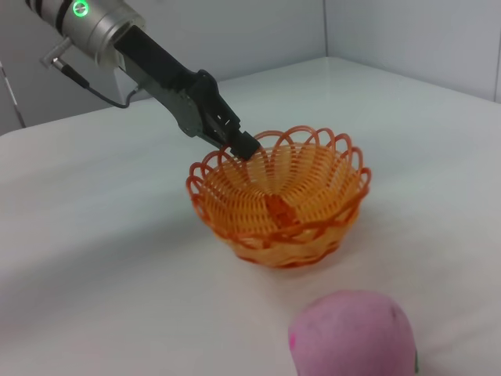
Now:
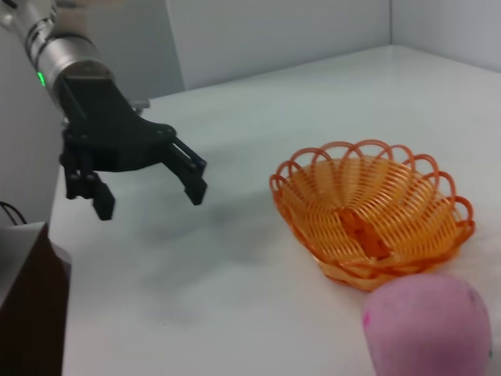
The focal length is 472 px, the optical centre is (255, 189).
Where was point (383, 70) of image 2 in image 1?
[320, 82]
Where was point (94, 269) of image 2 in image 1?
[14, 298]
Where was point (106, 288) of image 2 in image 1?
[25, 319]
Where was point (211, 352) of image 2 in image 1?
out of view
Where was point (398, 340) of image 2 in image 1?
[322, 361]
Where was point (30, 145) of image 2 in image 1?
out of view
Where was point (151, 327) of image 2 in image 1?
[73, 359]
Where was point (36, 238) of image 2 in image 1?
out of view
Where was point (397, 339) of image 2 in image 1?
[320, 360]
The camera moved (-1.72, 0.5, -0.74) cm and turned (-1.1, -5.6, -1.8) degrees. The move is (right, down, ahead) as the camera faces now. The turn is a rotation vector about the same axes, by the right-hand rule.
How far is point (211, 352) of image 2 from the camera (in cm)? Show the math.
Match in image 1: out of view, so can't triangulate
Depth by eye ~ 28.5 cm
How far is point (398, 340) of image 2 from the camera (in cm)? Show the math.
Match in image 1: (322, 361)
Lens distortion: small
Corrected for the turn = (322, 361) rotated by (1.1, 5.6, 1.8) degrees = (364, 357)
Parallax in x = 364 - 398 = -34 px
Pixels from centre = 364 - 255 = 109 px
Depth = (focal length * move right - pixels from centre * move ahead) / parallax = (472 * (-1.72) - 109 * (-0.74)) / (-34) = (-811.84 - (-80.66)) / (-34) = -731.18 / (-34) = 21.5 cm
